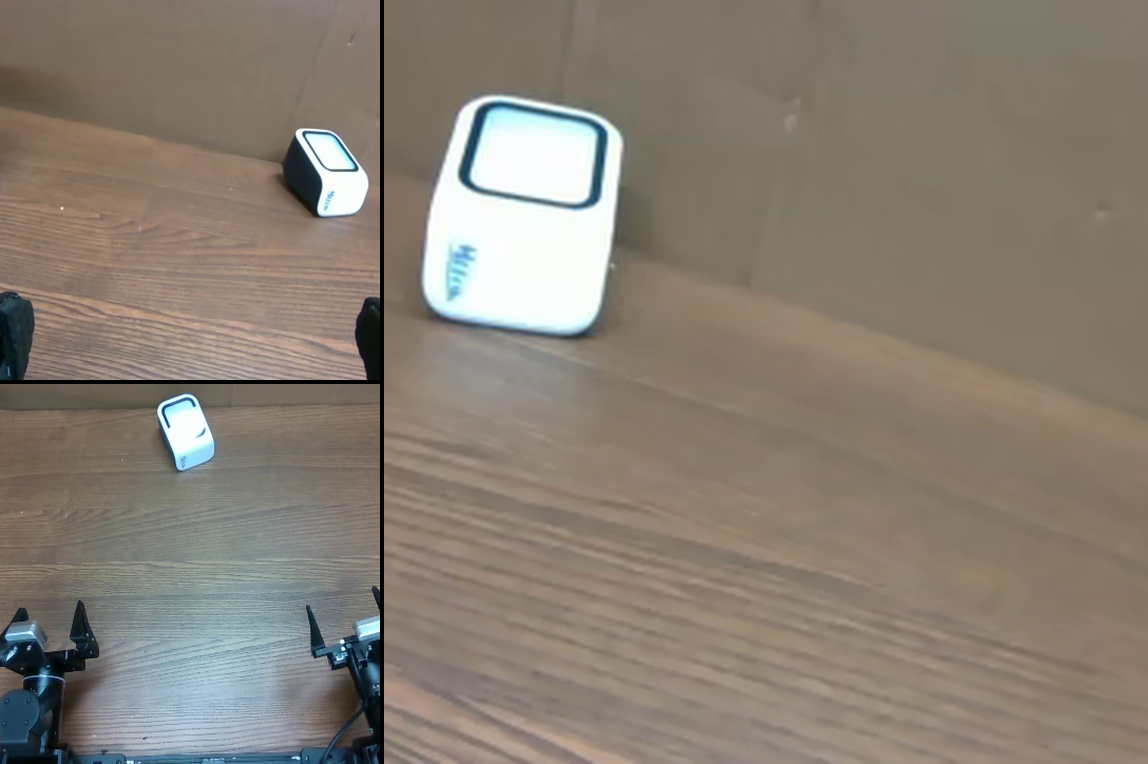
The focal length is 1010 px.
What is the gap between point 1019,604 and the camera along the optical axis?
0.423 metres

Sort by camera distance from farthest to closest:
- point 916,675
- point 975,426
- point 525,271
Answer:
point 975,426, point 525,271, point 916,675

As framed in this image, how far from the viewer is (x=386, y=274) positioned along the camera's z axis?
562 millimetres

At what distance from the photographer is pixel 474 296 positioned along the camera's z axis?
522 mm

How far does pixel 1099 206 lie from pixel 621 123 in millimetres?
300

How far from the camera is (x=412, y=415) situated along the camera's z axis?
45.2cm

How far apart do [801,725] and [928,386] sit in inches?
11.05

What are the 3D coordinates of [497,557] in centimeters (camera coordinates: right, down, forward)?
(-9.8, 6.4, 38.3)

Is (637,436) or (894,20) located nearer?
(637,436)

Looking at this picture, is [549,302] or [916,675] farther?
[549,302]

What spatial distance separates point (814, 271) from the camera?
0.643 m

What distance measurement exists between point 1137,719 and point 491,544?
0.252 meters

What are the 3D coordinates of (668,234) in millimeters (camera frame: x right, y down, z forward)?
(-62, -97, 662)

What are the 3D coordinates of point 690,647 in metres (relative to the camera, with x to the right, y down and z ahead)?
(-0.026, 0.094, 0.363)

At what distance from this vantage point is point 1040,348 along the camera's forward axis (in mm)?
619

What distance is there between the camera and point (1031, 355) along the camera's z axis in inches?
24.51

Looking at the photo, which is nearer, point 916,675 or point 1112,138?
point 916,675

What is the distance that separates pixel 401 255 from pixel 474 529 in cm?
24.9

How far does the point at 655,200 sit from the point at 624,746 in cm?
40.8

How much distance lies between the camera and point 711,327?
1.947 ft

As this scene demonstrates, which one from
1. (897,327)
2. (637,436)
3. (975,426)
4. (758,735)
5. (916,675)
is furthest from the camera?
(897,327)

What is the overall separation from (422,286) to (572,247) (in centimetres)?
9.6

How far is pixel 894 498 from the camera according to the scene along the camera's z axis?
0.476m
